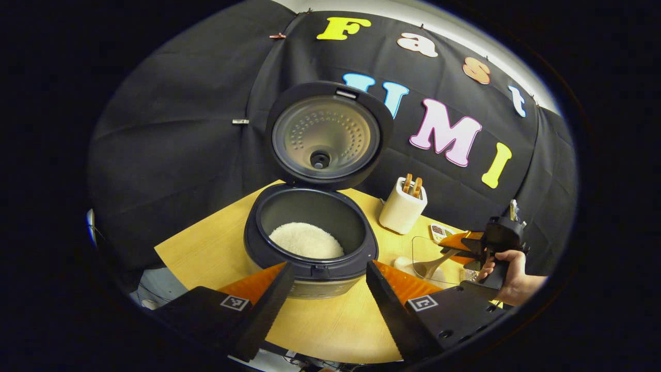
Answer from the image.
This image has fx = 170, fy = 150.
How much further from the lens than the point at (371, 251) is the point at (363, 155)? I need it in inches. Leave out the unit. 3.6
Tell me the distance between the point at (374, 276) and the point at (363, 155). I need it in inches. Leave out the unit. 10.8
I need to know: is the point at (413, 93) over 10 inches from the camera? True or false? true
